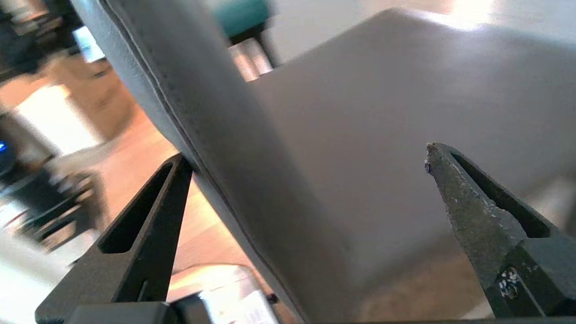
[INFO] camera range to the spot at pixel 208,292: 59.1 centimeters
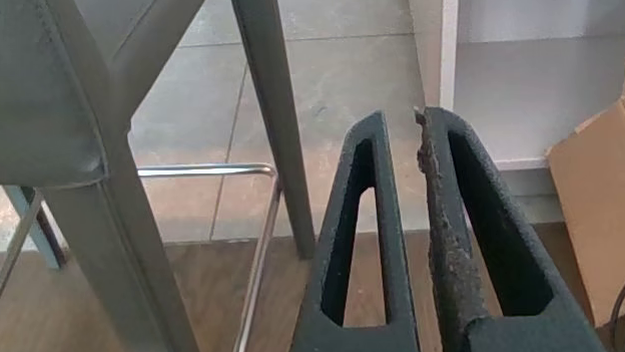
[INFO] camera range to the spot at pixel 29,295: 95.7 centimeters
